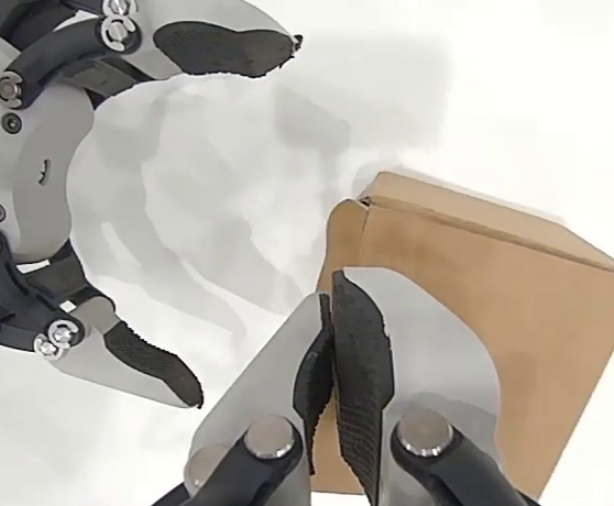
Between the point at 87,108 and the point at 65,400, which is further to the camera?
the point at 65,400

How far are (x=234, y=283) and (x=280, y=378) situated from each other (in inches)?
6.30

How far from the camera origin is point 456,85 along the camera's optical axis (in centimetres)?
21.1

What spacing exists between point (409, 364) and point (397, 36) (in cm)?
16.8

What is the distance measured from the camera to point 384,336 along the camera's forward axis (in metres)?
0.087

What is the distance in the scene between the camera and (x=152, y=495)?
284mm

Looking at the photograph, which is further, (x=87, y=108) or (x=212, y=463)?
(x=87, y=108)

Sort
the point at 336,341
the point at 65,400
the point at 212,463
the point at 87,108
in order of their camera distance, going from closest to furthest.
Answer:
1. the point at 212,463
2. the point at 336,341
3. the point at 87,108
4. the point at 65,400

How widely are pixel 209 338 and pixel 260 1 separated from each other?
148mm

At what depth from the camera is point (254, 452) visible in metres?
0.076

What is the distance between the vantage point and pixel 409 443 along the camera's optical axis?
70 millimetres

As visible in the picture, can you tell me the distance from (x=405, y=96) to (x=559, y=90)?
61 millimetres

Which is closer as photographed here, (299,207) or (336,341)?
(336,341)

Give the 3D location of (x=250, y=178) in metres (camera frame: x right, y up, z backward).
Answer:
(-0.027, 0.031, -0.238)

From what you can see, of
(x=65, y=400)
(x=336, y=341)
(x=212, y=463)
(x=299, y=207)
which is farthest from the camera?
(x=65, y=400)

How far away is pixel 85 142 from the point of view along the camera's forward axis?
9.87 inches

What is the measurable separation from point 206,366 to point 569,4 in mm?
222

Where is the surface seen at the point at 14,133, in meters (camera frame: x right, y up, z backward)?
(-0.086, 0.034, -0.168)

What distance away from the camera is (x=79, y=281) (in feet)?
0.649

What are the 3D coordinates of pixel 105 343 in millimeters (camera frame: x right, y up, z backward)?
(-67, -31, -180)

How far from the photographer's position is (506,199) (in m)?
0.215

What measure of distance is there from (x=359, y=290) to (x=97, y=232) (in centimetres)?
19.2

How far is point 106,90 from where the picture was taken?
0.195 m
